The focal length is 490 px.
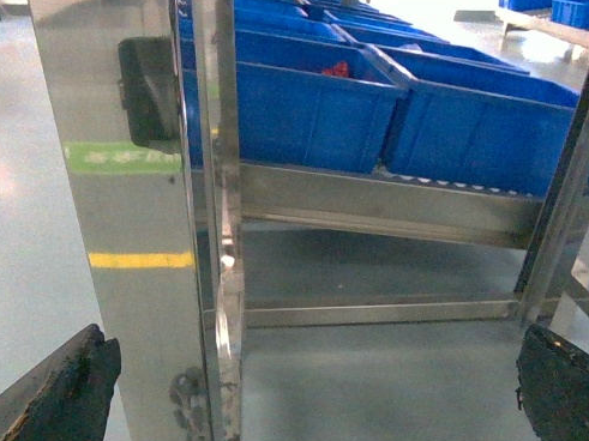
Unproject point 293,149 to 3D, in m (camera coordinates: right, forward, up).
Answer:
(-0.004, 0.841, 0.123)

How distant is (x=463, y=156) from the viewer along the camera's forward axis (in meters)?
0.886

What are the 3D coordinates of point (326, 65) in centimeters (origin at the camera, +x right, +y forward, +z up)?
(6.9, 108.2, 34.2)

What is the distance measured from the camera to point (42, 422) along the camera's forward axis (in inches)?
2.78

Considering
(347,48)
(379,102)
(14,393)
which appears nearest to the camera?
(14,393)

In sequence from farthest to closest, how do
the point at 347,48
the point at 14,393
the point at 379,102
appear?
1. the point at 347,48
2. the point at 379,102
3. the point at 14,393

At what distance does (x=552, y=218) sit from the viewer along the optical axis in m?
0.839

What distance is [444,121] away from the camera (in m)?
0.845

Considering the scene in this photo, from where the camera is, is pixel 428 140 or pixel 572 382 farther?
pixel 428 140

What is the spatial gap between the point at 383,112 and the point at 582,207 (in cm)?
34.8

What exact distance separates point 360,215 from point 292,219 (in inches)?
4.85

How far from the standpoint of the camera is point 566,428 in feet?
0.285

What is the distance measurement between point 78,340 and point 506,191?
37.86 inches

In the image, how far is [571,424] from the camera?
85 millimetres

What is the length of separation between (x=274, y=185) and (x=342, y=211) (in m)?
0.133

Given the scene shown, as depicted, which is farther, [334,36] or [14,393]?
[334,36]

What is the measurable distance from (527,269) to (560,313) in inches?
3.87

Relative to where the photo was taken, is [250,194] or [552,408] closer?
[552,408]

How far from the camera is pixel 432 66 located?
1.123 m

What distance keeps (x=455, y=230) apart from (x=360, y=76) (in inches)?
15.41

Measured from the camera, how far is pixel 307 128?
82.4cm

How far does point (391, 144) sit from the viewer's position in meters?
0.877

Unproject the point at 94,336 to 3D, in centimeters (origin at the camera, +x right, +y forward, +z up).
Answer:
(-3.8, 9.0, -2.2)
